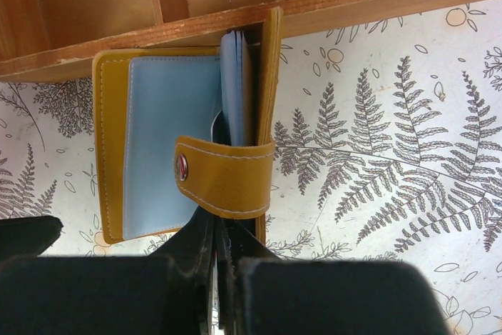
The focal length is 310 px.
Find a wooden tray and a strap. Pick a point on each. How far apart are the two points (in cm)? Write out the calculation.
Wooden tray: pixel (39, 33), depth ≈ 16.8 cm
Strap: pixel (222, 172), depth ≈ 9.4 cm
Difference in the image plane ≈ 12.5 cm
Depth difference = 16.8 − 9.4 = 7.4 cm
Straight-line distance = √(difference in the image plane² + depth difference²) = √(12.5² + 7.4²) = 14.5 cm
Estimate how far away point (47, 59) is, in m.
0.130
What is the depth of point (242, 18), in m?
0.113
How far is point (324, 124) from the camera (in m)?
0.165
